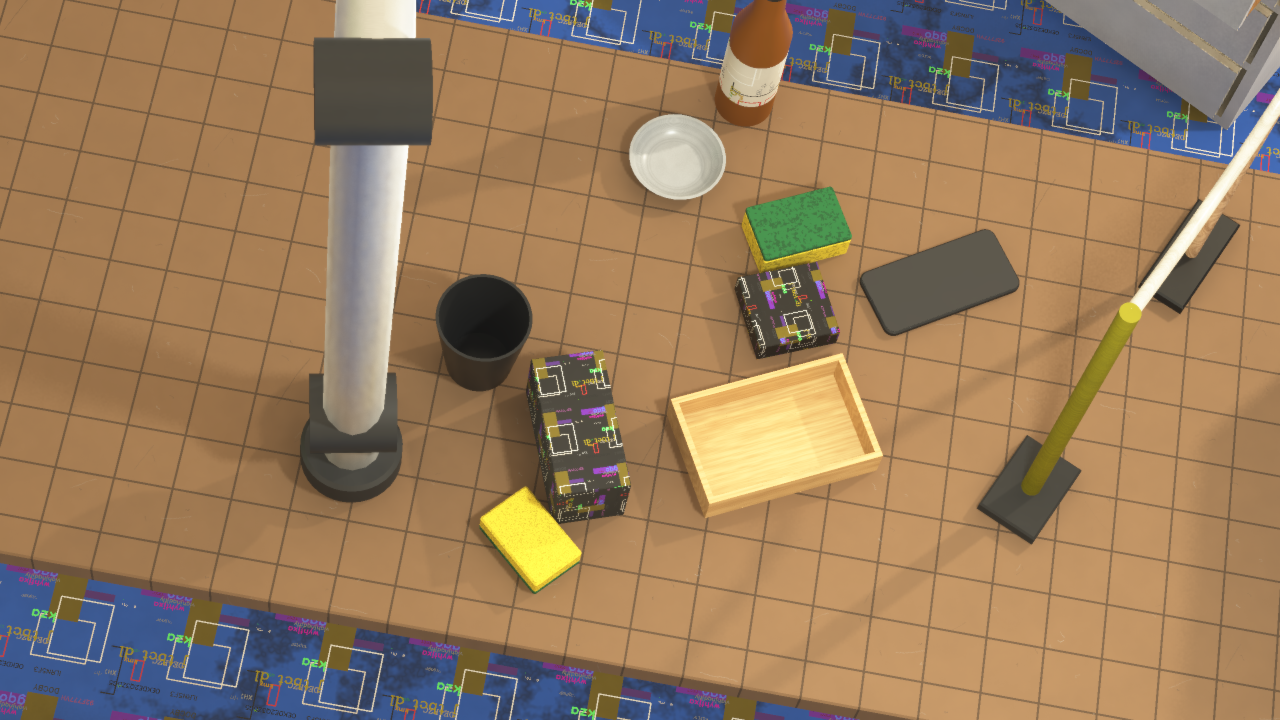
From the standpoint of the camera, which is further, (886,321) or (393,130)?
(886,321)

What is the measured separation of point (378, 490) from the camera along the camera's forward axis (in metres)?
2.81

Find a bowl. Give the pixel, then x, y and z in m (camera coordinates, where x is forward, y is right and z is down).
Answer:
(677,156), at (3.007, 0.038, -0.205)

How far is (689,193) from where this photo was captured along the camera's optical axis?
2.98 m

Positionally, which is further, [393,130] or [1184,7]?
[1184,7]

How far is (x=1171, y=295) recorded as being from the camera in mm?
2985

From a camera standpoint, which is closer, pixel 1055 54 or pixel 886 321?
pixel 886 321

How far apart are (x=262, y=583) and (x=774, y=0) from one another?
2.406ft

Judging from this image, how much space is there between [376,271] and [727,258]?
2.367 ft

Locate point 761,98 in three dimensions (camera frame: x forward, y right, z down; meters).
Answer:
(2.987, 0.122, -0.262)

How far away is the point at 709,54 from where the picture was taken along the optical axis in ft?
13.43

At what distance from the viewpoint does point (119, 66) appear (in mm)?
2990

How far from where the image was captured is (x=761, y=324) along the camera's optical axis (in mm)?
2911

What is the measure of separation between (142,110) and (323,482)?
45.3cm

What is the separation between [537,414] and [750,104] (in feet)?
1.34

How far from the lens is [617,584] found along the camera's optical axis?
9.216 feet

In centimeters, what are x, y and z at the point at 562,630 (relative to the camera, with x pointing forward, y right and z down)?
(278.4, -7.2, 25.2)

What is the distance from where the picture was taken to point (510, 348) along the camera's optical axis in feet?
9.46
